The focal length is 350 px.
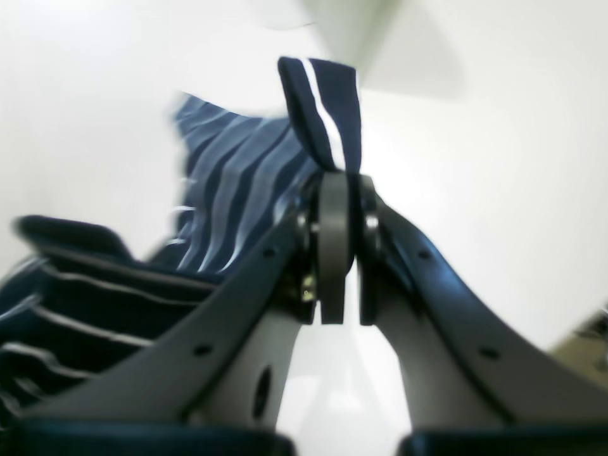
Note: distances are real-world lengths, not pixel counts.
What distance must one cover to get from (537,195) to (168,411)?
49.9 centimetres

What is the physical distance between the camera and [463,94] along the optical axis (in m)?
0.454

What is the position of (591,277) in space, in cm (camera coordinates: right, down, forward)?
(36.4, 6.3, 39.7)

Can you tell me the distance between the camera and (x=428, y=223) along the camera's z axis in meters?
0.391

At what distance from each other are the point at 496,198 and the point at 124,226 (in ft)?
1.367

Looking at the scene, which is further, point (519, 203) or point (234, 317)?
point (519, 203)

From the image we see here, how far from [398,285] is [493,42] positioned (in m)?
0.563

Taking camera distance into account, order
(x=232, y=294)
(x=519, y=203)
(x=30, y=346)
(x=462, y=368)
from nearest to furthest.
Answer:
1. (x=462, y=368)
2. (x=232, y=294)
3. (x=30, y=346)
4. (x=519, y=203)

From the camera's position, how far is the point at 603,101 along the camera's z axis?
48.4 centimetres

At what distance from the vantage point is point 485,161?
1.402 ft

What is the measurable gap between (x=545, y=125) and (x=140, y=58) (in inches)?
20.62

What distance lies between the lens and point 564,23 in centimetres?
52.1

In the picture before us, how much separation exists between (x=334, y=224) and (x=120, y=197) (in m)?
0.316

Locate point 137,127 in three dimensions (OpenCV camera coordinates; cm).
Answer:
(-16.8, -10.3, 37.6)

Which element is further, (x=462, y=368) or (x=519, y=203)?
(x=519, y=203)

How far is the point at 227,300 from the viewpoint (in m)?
0.073

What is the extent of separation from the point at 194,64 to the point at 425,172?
0.294 meters

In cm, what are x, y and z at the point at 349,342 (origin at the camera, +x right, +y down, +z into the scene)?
(4.5, 11.3, 33.9)

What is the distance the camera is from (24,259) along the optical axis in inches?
12.81

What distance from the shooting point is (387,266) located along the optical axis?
84 millimetres

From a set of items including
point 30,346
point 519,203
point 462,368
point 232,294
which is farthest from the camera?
point 519,203

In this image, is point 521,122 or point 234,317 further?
point 521,122

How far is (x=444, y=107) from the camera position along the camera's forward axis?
443 mm
